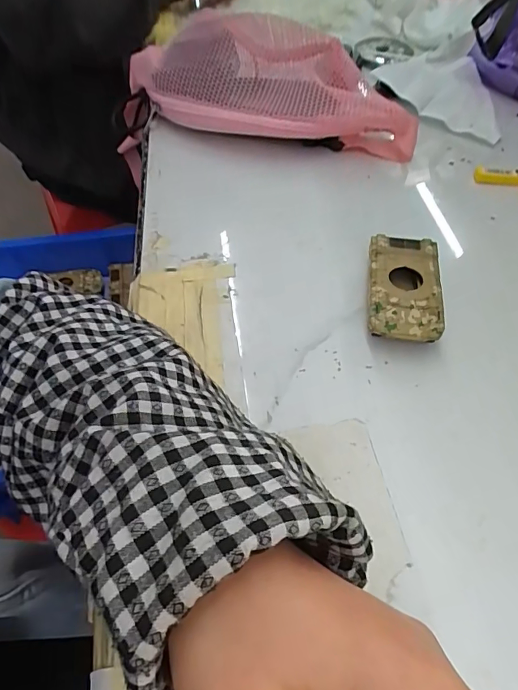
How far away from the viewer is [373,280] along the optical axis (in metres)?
0.325

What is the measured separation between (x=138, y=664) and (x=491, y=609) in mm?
180

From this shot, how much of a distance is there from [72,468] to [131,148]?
608mm

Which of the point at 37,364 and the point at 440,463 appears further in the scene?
the point at 440,463

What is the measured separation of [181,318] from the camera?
335 mm

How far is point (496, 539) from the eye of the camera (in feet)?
0.763

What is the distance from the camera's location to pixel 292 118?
0.452 meters

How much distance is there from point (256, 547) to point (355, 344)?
0.712 feet

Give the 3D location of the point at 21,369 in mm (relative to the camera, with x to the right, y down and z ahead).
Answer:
(-117, 13, 228)

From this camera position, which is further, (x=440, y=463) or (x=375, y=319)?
(x=375, y=319)

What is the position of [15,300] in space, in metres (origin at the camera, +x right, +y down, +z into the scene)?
(-0.137, -0.025, 0.264)

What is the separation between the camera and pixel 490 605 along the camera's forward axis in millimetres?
211

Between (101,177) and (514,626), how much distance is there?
31.92 inches

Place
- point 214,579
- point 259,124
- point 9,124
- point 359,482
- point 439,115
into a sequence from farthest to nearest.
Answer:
point 9,124 → point 439,115 → point 259,124 → point 359,482 → point 214,579

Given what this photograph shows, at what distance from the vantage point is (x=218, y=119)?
461 mm

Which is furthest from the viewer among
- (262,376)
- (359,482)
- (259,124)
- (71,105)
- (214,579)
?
(71,105)

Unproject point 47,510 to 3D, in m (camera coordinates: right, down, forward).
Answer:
(-0.106, 0.083, 0.226)

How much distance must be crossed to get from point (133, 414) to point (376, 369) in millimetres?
183

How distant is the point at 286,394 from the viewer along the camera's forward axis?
0.295 meters

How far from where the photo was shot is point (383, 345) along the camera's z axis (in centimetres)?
31.3

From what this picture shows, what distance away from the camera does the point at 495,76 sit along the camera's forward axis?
1.796 ft

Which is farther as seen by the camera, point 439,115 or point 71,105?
point 71,105

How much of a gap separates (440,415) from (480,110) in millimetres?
390
